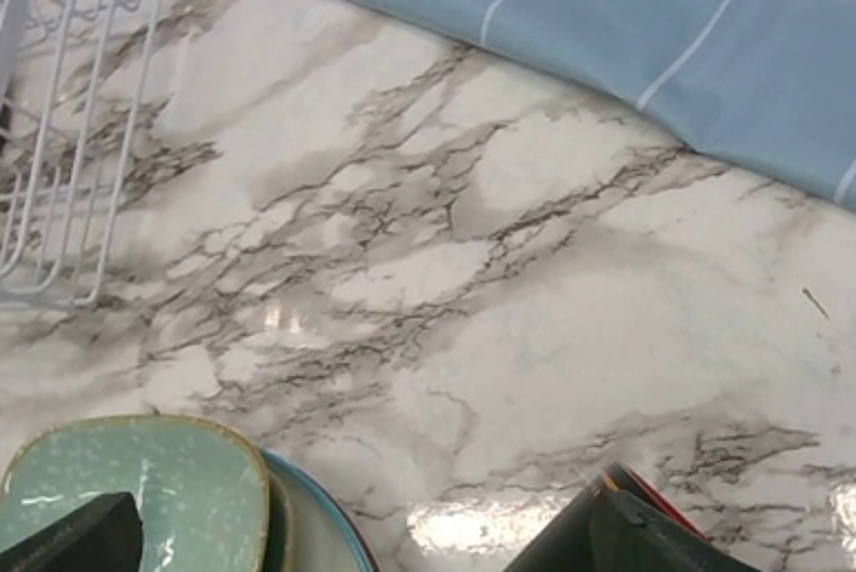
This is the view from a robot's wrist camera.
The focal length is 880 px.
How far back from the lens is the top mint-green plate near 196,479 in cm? The depth at the top mint-green plate near 196,479 is 34 cm.
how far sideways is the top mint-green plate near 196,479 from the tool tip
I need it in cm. Compared with the fingertips, the top mint-green plate near 196,479 sits off to the side by 7 cm to the left.
